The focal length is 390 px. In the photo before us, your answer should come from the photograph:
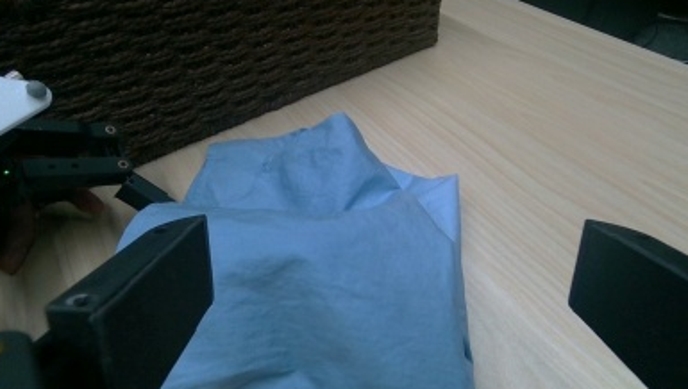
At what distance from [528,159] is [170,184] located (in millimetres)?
259

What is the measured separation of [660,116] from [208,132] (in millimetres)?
362

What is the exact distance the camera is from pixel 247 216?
181 millimetres

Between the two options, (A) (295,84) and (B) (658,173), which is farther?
(A) (295,84)

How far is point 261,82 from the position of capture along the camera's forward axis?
31.2cm

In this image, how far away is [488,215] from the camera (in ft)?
0.810

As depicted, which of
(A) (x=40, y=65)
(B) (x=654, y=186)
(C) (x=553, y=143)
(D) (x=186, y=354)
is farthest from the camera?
(C) (x=553, y=143)

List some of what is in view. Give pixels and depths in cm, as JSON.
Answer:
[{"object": "basket wall", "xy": [242, 41], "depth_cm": 28.6}, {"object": "cloth", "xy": [331, 282], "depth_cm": 15.8}]

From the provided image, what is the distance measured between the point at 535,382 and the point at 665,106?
276 millimetres

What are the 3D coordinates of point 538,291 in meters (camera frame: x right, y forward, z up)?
(0.107, 0.210, -0.054)

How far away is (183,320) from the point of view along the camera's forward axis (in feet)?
0.243

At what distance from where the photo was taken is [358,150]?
0.781 feet

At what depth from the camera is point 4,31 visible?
208 millimetres

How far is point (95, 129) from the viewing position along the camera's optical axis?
0.723 feet

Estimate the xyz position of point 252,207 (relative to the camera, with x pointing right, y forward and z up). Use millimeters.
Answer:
(-60, 255, -9)

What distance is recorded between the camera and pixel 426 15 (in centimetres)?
36.8

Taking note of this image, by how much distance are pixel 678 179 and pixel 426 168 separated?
0.563 feet

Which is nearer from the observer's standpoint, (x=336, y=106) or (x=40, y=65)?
(x=40, y=65)
